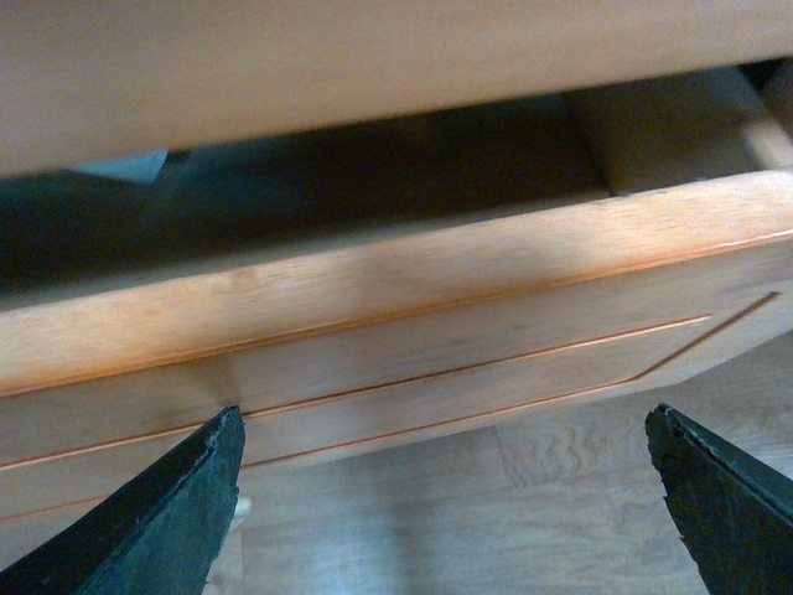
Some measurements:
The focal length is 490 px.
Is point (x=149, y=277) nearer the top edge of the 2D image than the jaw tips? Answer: Yes.
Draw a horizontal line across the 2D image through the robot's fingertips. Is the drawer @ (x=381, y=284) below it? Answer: No.
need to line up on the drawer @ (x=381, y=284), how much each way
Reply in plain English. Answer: Go 1.0 centimetres to the left and 3.6 centimetres up.
